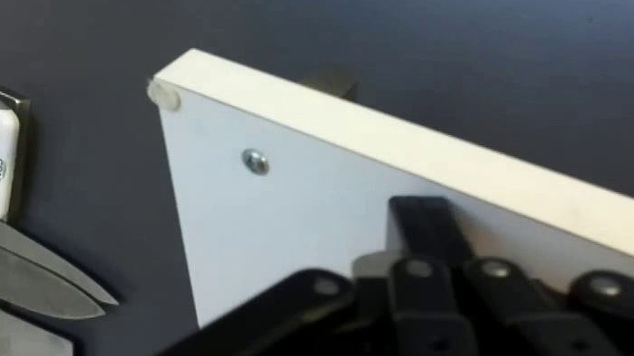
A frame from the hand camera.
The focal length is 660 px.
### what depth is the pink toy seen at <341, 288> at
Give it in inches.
pink toy not found

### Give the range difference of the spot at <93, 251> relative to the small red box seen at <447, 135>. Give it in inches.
not in view

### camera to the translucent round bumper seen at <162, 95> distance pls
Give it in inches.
roughly 7.7 inches

